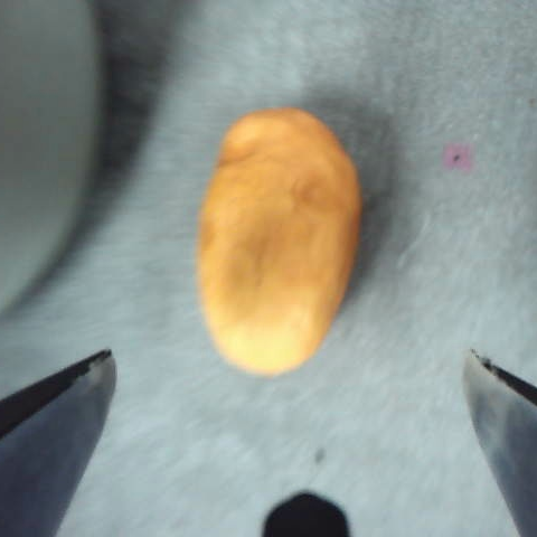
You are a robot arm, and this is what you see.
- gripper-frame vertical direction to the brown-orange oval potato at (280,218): up
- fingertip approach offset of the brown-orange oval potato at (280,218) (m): 0.04
